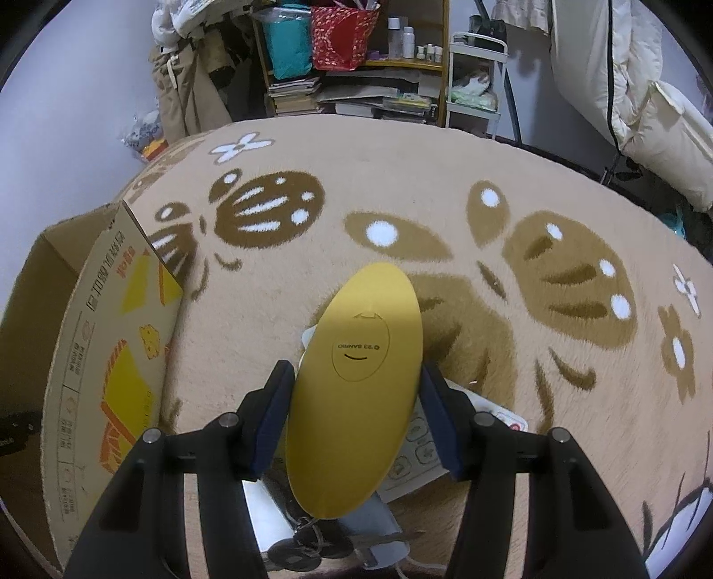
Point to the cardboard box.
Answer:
(112, 356)

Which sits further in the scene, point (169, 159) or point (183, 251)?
point (169, 159)

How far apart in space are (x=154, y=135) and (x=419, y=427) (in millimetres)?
1342

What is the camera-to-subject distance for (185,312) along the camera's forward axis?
0.665 feet

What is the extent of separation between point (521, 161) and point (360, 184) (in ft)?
0.789

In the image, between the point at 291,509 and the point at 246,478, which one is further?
the point at 291,509

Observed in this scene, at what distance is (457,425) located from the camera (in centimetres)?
7.2

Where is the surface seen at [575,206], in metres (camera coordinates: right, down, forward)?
(0.271, -0.110, 0.244)

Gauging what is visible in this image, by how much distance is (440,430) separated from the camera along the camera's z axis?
0.079 m

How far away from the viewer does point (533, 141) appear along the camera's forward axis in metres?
0.958

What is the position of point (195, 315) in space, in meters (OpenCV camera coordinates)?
(-0.132, 0.016, 0.200)

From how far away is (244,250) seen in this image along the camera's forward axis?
228mm

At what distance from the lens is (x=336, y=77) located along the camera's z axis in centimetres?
82.3

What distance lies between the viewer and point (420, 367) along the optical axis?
111mm

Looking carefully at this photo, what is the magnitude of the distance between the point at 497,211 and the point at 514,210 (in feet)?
0.075

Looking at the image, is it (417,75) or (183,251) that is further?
(417,75)

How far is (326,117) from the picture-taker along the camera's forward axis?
381mm

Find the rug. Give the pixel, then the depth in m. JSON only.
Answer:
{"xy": [446, 187], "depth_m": 0.258}

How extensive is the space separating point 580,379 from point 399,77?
107.2cm

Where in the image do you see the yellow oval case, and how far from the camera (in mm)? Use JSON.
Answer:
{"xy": [357, 379], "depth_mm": 109}
